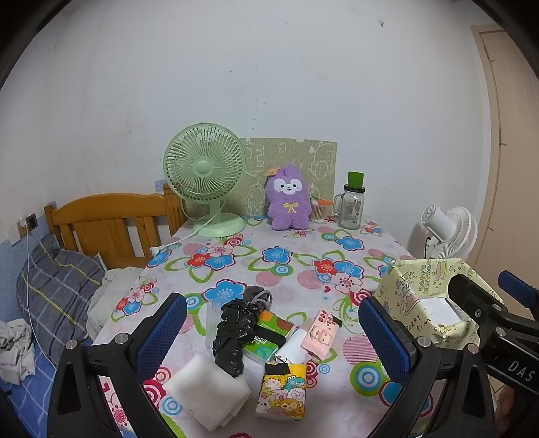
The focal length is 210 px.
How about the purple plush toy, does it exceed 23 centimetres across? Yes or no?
no
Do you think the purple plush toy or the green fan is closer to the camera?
The green fan, I think.
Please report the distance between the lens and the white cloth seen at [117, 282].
It's about 51.1 centimetres away.
